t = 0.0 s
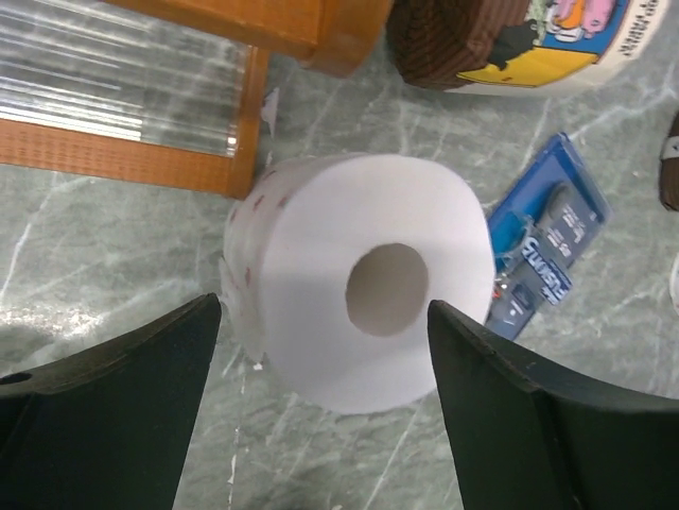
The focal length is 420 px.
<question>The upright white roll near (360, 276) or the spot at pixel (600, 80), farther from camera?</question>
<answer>the spot at pixel (600, 80)</answer>
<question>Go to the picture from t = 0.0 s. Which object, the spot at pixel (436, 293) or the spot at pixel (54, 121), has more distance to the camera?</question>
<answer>the spot at pixel (54, 121)</answer>
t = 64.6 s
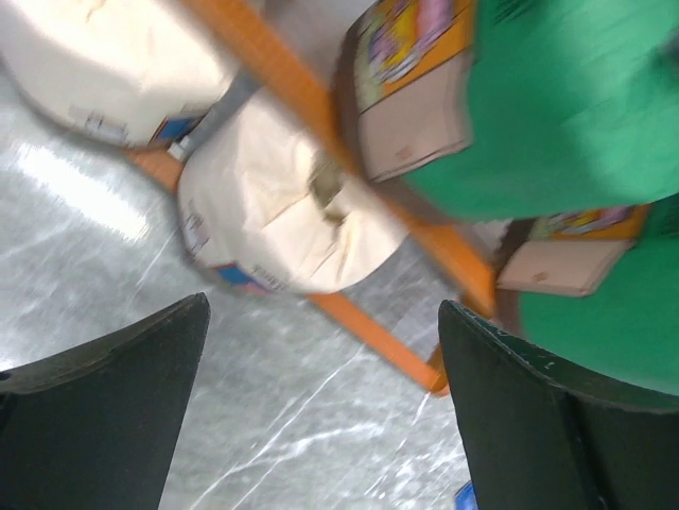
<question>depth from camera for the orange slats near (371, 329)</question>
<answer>38.2 cm</answer>
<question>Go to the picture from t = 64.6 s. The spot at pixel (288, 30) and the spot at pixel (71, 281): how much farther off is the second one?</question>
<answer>9.5 cm</answer>
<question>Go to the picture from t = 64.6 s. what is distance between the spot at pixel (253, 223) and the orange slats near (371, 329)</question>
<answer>21.3 cm</answer>
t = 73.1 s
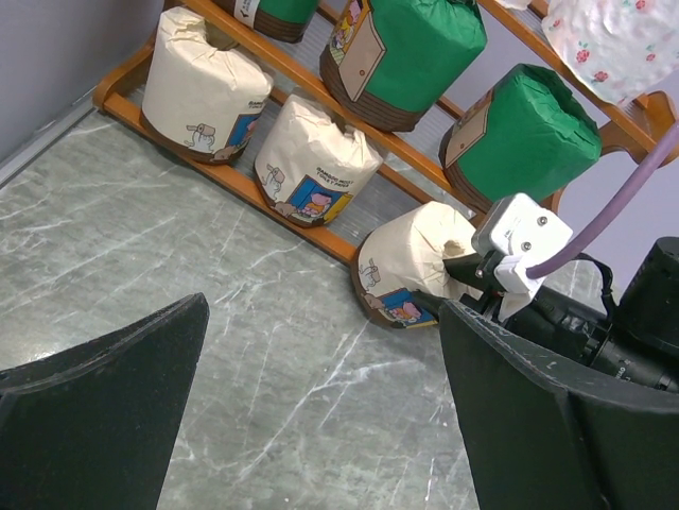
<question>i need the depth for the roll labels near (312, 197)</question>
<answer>43.1 cm</answer>
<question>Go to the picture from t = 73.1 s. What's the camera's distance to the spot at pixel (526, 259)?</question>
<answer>24.3 cm</answer>
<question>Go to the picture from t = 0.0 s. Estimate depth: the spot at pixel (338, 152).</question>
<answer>26.6 cm</answer>
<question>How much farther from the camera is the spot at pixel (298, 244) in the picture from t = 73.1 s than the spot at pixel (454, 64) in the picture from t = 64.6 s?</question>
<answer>36.4 cm</answer>
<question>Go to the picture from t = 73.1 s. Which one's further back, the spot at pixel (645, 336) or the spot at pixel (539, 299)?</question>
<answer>the spot at pixel (539, 299)</answer>
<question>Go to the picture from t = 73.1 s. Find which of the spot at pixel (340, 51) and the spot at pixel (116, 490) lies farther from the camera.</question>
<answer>the spot at pixel (340, 51)</answer>
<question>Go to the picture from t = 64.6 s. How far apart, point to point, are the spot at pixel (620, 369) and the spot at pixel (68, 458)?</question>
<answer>24.5 cm</answer>
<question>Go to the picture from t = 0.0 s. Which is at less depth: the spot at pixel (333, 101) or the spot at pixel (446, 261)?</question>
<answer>the spot at pixel (446, 261)</answer>
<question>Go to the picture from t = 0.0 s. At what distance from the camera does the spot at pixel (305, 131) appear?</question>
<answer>25.6 cm</answer>
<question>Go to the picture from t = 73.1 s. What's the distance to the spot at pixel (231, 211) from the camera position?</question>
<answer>47.2 cm</answer>
